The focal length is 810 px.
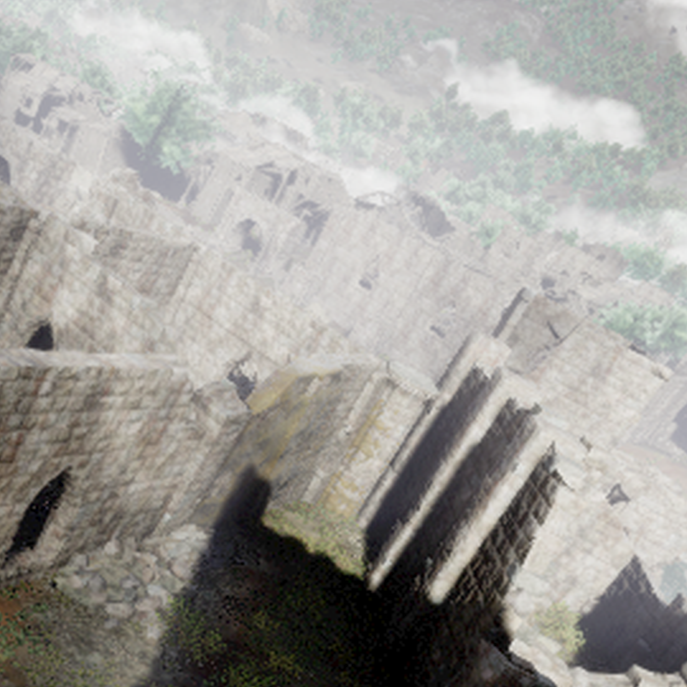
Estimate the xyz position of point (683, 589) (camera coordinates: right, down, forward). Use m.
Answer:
(19.58, 14.94, 52.11)

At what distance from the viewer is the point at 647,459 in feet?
225

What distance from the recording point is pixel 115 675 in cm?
1768

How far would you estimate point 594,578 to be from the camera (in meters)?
33.7

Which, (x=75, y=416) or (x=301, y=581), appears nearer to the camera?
(x=75, y=416)

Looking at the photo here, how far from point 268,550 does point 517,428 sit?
8962 millimetres

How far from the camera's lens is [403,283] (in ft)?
241

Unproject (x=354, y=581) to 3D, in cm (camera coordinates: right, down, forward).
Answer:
(28, 821, 2773)

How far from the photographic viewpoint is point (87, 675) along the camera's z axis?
1722 centimetres

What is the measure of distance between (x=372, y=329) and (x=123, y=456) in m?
52.3

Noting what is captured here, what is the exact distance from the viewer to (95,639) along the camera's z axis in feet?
60.7

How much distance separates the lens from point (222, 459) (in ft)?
77.8

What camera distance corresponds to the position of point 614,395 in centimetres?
3686

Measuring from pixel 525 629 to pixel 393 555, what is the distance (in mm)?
5161

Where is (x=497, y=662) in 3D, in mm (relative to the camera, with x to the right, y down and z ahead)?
(3200, 6955, 17930)

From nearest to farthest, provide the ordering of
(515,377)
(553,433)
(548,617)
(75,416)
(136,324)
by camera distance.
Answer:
(75,416), (553,433), (136,324), (515,377), (548,617)

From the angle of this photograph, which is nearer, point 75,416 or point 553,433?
point 75,416

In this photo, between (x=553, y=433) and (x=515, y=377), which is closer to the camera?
(x=553, y=433)

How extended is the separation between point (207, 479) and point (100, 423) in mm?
6036

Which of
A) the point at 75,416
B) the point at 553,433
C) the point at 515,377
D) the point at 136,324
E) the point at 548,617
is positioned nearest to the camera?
the point at 75,416

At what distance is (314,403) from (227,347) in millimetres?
8522

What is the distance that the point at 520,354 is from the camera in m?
42.5

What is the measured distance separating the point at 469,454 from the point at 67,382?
557 inches
